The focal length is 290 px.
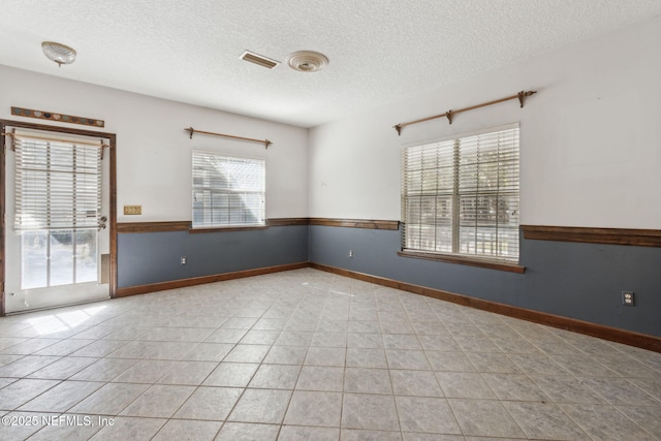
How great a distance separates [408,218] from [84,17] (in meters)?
3.91

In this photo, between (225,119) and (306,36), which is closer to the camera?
(306,36)

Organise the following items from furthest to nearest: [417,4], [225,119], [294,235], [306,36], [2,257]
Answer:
[294,235] → [225,119] → [2,257] → [306,36] → [417,4]

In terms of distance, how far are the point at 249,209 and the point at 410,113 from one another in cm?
301

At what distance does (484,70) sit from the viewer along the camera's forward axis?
10.8ft

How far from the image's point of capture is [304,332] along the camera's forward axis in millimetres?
2787

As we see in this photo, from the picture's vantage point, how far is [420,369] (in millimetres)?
2123

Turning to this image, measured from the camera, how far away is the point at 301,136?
570 cm

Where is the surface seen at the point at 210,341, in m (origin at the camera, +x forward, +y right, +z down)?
(2.58, -1.06, 1.06)

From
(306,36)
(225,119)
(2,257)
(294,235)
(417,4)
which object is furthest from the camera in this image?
(294,235)

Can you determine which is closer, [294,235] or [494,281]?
[494,281]

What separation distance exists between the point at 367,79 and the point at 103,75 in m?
3.06

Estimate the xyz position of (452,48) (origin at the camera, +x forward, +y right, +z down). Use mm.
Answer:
(2828, 1177, -1659)

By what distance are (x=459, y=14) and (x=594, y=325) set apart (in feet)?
9.69

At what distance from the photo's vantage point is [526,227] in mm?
3066

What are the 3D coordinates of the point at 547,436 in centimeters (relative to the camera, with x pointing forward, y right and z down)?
(148, 109, 109)

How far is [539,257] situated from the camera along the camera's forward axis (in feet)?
9.83

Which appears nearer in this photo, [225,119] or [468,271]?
[468,271]

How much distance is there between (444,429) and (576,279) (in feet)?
7.23

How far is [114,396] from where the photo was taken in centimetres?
182

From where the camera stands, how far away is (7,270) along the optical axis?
322 cm

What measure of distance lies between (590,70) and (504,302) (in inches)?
93.3

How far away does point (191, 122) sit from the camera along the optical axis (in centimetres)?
439
